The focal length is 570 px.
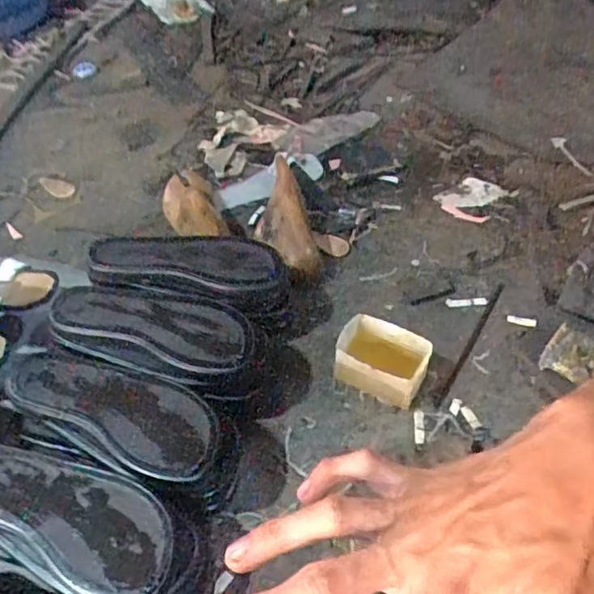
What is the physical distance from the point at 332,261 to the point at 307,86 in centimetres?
52.1

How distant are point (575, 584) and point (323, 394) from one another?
438 millimetres

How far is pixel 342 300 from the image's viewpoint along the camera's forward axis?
0.753 metres

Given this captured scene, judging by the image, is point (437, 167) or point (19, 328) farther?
point (437, 167)

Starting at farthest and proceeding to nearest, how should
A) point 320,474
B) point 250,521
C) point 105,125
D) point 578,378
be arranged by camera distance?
point 105,125 → point 578,378 → point 250,521 → point 320,474

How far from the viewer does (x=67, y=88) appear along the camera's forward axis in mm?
1190

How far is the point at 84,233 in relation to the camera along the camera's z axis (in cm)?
87.4

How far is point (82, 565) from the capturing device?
0.458 metres

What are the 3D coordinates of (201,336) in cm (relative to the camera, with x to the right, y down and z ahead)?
(-10.0, 4.1, 60.3)

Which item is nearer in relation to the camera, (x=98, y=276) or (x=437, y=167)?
(x=98, y=276)

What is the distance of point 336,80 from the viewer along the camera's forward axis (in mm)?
1105

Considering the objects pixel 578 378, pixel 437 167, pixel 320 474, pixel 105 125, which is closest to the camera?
pixel 320 474

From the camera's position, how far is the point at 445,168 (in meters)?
0.948

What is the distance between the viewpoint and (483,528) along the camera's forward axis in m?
0.251

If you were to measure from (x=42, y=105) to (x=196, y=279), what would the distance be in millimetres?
704

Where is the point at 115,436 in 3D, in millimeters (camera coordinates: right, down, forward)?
(-168, 129, 533)

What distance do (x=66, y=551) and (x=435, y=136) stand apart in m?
0.846

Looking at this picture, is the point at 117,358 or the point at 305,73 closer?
the point at 117,358

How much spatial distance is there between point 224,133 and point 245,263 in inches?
17.43

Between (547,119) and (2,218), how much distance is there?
3.228 feet

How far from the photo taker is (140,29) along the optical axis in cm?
142.9

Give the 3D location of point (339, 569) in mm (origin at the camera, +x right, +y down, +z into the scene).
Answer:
(18, 117, 246)

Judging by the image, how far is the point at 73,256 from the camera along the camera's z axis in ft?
2.737
